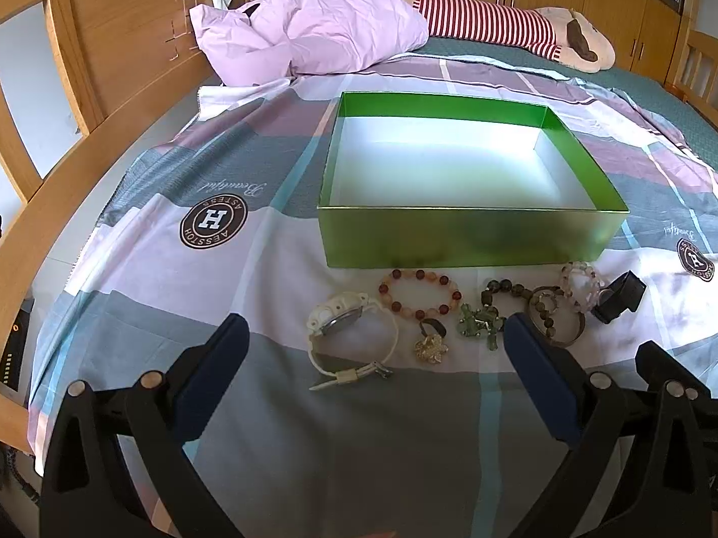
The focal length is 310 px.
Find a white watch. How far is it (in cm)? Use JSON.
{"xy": [340, 310], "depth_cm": 19.8}
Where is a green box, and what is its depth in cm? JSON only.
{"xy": [435, 180], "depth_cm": 34.4}
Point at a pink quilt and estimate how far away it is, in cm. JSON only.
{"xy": [345, 21], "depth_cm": 54.5}
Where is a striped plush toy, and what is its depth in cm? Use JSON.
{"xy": [561, 35], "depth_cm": 77.0}
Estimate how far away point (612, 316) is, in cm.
20.0
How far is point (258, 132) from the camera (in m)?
0.418
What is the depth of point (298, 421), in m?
0.175
